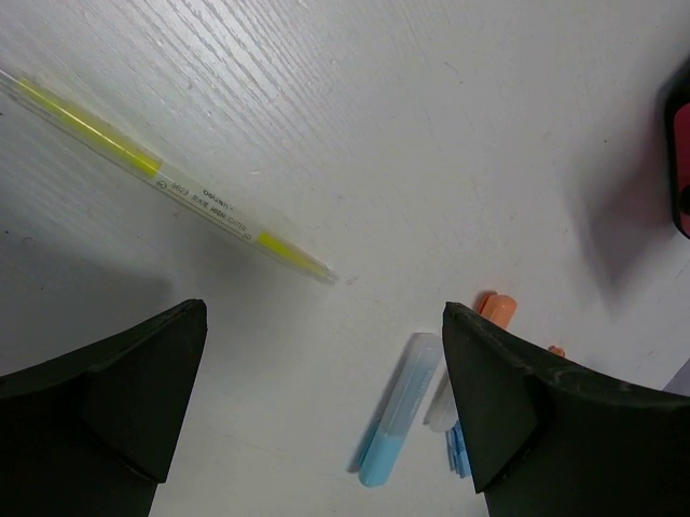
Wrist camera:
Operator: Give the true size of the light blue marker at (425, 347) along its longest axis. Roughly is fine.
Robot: 5 inches
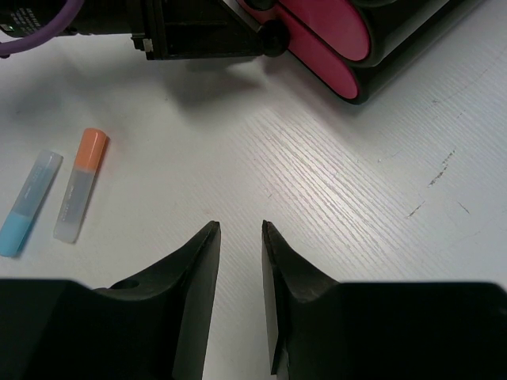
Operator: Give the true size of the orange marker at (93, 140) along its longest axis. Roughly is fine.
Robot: 5 inches
